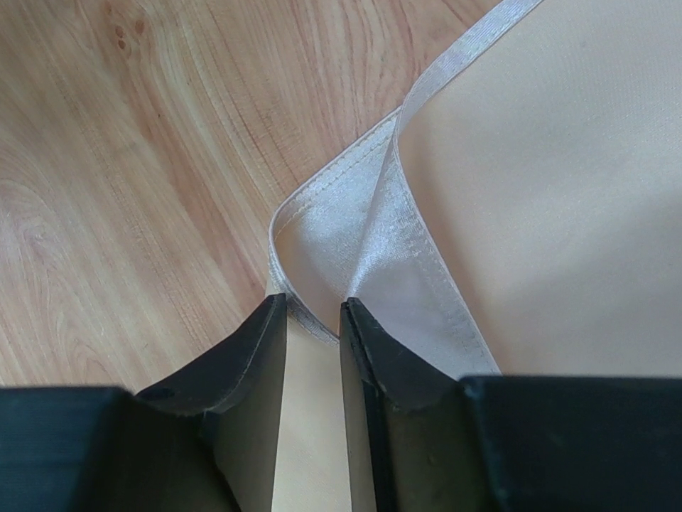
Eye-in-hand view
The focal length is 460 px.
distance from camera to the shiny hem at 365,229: 16.3 cm
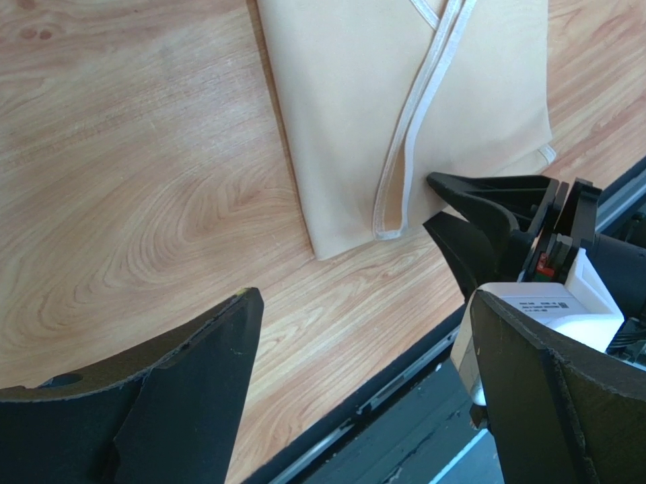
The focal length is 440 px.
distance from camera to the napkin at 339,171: 26.5 cm
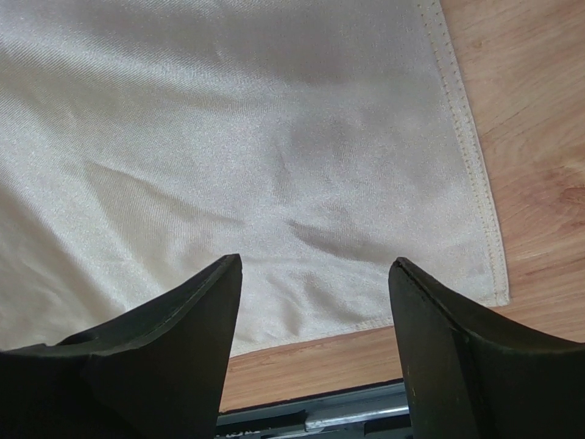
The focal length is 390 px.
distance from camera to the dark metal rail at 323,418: 32.9 cm
